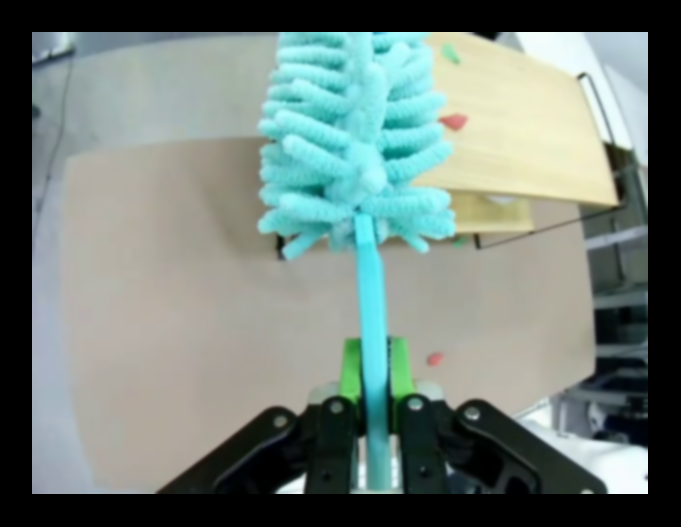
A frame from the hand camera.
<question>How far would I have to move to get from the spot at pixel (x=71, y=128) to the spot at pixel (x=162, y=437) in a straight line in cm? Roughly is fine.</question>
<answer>158 centimeters.</answer>
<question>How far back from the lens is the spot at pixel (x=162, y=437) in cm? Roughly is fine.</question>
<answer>48 centimeters.</answer>
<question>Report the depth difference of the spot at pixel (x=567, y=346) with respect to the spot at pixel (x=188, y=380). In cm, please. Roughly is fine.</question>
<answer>23 centimeters.</answer>
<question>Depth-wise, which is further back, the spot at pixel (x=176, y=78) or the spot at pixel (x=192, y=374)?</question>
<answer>The spot at pixel (x=176, y=78).</answer>
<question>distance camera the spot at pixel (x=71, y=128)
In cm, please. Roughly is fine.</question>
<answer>123 centimeters.</answer>
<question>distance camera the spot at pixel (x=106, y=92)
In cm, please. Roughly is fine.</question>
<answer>130 centimeters.</answer>
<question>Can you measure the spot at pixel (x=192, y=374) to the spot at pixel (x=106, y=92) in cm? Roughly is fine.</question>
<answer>161 centimeters.</answer>
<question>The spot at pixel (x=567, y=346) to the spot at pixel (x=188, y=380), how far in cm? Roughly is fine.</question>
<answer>85 centimeters.</answer>
